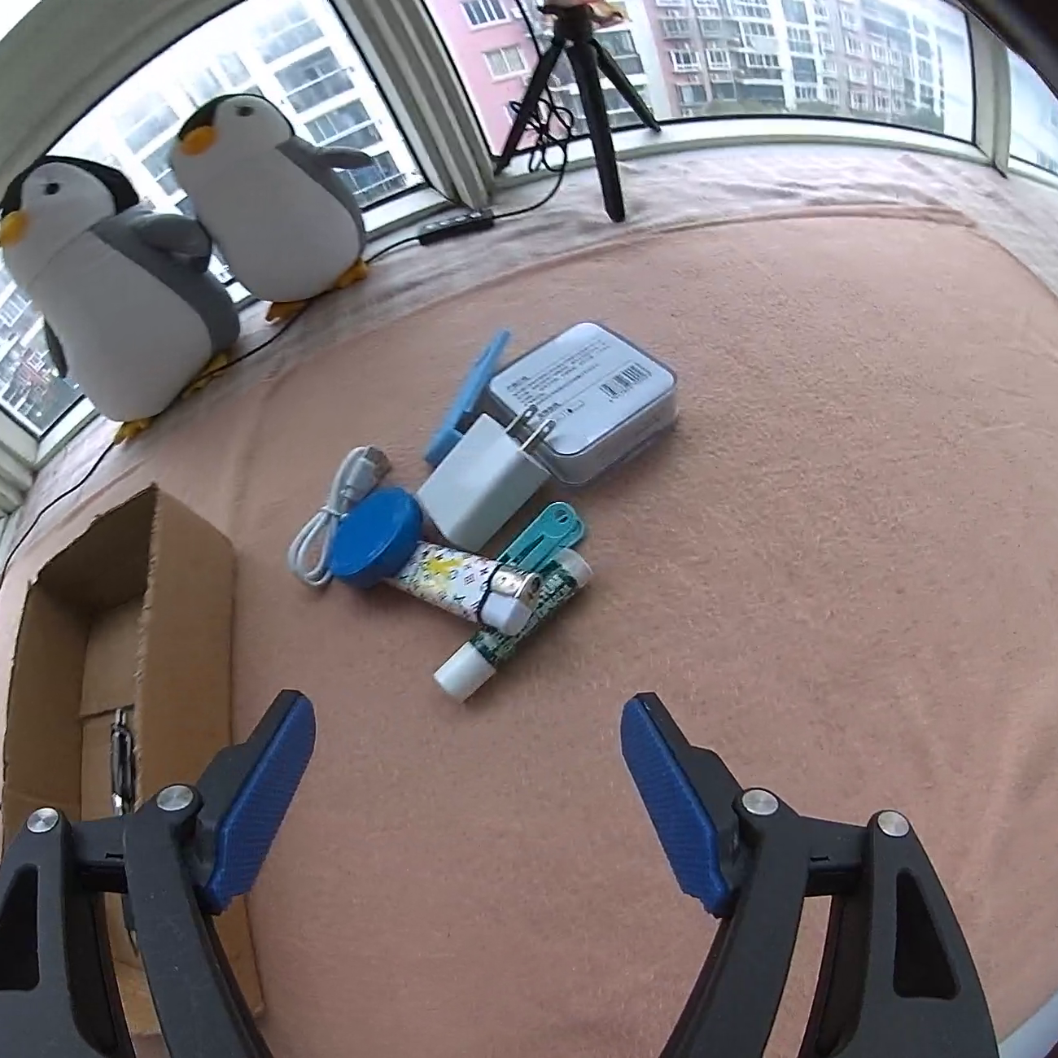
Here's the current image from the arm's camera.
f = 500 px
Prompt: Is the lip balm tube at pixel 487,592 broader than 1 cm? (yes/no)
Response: yes

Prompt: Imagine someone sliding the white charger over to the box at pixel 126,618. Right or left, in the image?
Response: left

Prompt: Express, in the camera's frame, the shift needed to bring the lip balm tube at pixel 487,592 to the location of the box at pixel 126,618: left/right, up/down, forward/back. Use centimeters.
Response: left by 23.5 cm, down by 2.6 cm and forward by 10.5 cm

